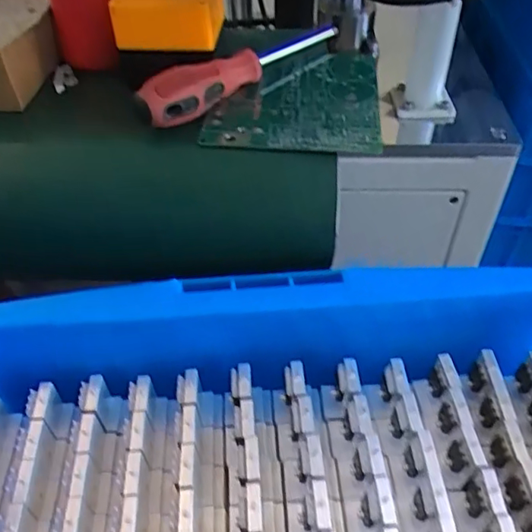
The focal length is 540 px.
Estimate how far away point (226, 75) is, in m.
0.40
